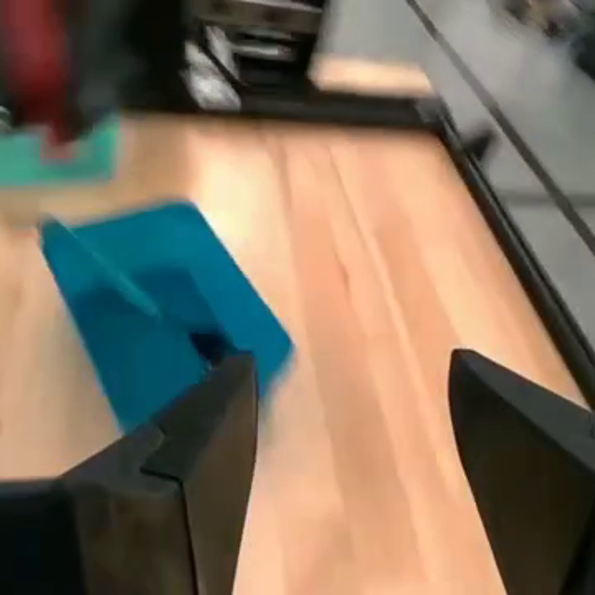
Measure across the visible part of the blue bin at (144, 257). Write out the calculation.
Real size: about 13.6 cm
Edges: (84, 340), (239, 271)
Apparent size = sqrt((239 - 84)^2 + (340 - 271)^2) = 170 px
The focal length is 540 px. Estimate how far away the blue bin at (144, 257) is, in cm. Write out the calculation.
Distance from the camera = focal length * real size / apparent size = 540 * 13.6 / 170 = 43.2 cm
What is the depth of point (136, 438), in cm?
7.0
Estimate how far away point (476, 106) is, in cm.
273.9
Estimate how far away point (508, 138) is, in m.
2.574
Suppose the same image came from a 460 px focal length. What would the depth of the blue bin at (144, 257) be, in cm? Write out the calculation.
Distance from the camera = focal length * real size / apparent size = 460 * 13.6 / 170 = 36.8 cm
